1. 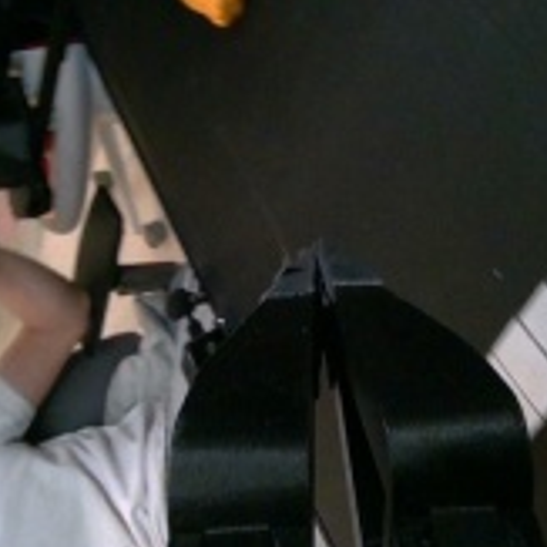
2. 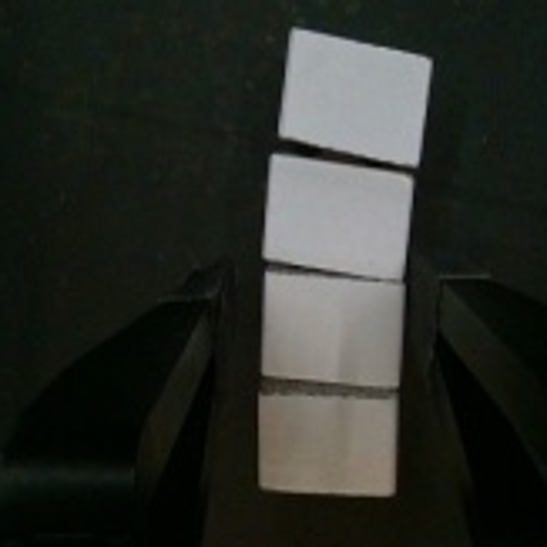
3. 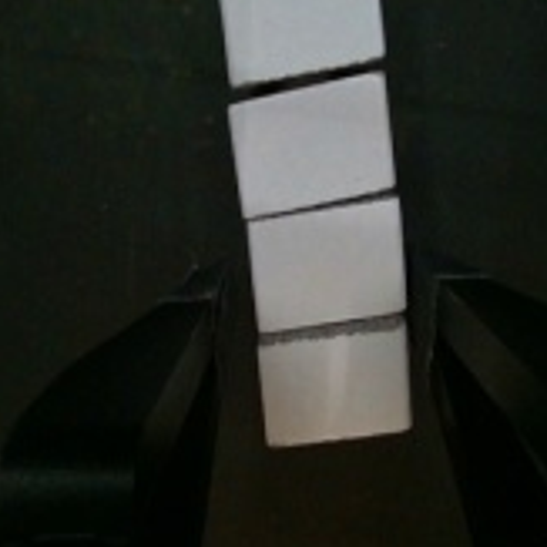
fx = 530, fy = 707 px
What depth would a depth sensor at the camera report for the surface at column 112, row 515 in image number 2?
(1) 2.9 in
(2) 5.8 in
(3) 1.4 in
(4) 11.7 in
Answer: 1
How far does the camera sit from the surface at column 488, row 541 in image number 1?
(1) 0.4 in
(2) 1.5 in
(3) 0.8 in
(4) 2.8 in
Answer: 4
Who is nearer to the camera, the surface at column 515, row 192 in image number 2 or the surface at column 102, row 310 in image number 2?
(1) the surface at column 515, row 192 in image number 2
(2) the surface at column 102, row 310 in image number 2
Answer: 1
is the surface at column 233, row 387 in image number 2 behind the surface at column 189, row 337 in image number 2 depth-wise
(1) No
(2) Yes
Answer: 2
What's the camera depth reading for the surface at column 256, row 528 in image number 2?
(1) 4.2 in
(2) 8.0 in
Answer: 2
